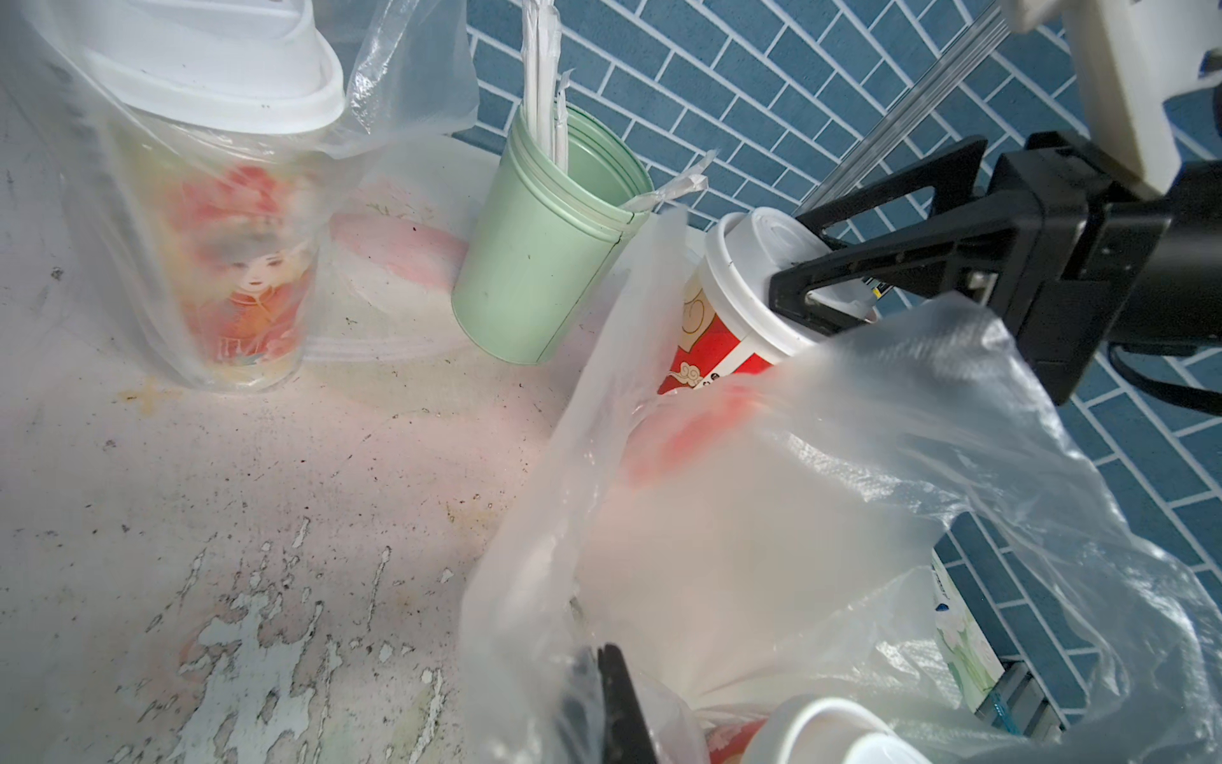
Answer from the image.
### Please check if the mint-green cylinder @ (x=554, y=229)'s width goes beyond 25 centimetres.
No

